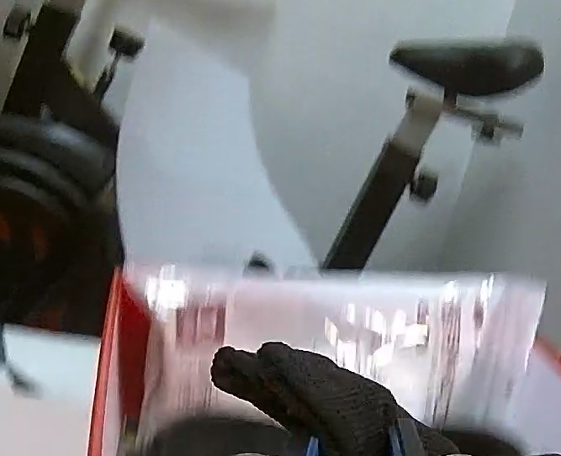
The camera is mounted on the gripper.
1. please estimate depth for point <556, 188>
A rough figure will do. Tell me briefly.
0.94 m.
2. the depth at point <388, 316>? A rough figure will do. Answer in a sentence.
I'd estimate 0.40 m.
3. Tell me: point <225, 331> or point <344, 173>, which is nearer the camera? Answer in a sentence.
It's point <225, 331>.
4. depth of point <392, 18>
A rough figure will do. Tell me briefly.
Estimated at 1.16 m.
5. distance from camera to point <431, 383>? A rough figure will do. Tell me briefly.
0.41 m.
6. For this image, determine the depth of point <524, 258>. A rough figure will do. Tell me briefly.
Estimated at 1.00 m.
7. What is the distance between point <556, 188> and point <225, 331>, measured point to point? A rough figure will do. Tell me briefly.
Roughly 0.75 m in a straight line.
